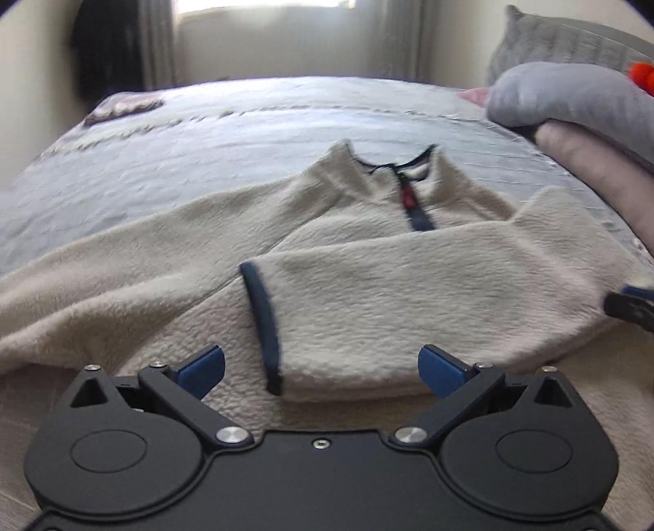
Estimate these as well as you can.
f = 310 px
whats closer to the camera the point at (301, 350) or the point at (105, 190)
Answer in a sentence. I'd say the point at (301, 350).
how far apart the point at (222, 288) and the point at (208, 362)
Tell me briefly. Straight line: 10.5cm.
What's the range from the camera to the point at (222, 288)? Tell me briefly. Maybe 21.8cm.
What is the distance between the camera and the point at (439, 82)? Tell me briefly. Roughly 189.9cm from the viewpoint.
Please give distance of the point at (111, 429) from the point at (214, 417). Answer in a sentence. I'd say 2.7cm.
I'd like the distance from the camera to the point at (111, 429). Answer in a sentence. I'd say 5.2cm.
Camera-to-point at (208, 362) range? Tell me briefly. Maybe 12.0cm.
What distance separates the point at (214, 417) from the camera? Tell me briefly. About 6.6cm.
